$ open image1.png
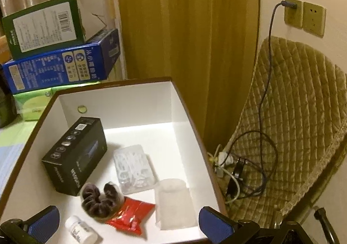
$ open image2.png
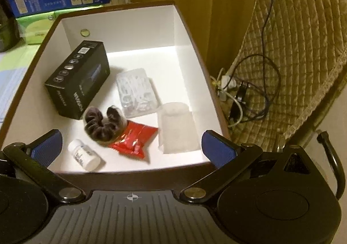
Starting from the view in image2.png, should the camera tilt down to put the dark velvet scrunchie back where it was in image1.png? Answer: no
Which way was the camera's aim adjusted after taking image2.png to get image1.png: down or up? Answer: up
